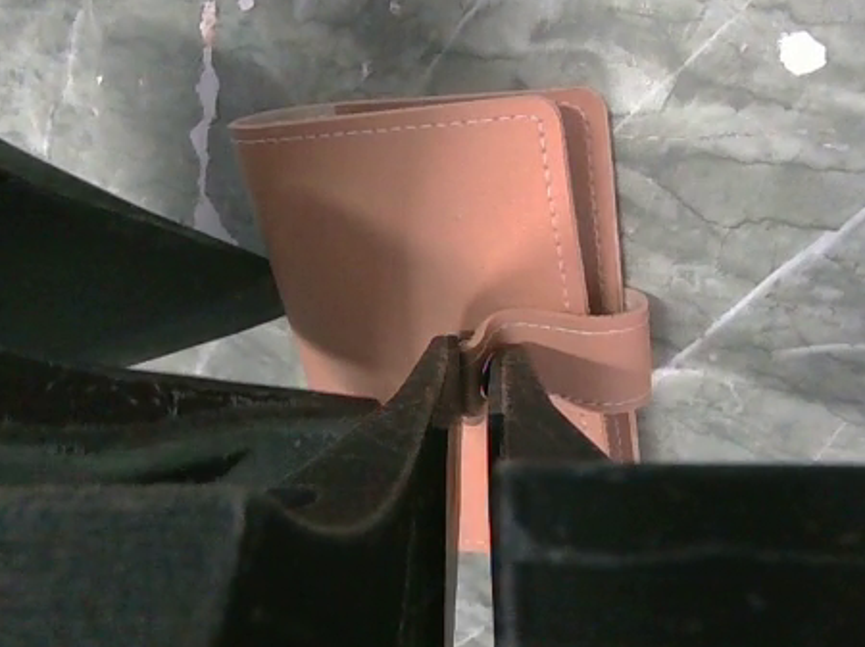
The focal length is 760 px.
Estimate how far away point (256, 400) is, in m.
0.130
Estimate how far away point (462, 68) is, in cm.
14.8
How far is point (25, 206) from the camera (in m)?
0.136
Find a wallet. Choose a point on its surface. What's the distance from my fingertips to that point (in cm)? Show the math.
Where the fingertips would meet: at (498, 348), depth ~ 14.9 cm
Wallet: at (420, 219), depth ~ 14.5 cm
Forward = object depth - fingertip depth = 14.5 - 14.9 = -0.4 cm
Right of the fingertips ~ -1.5 cm
Down from the fingertips ~ -2.5 cm
Total distance = sqrt(forward**2 + right**2 + down**2) = sqrt((-0.4)**2 + (-1.5)**2 + (-2.5)**2) = 2.9 cm
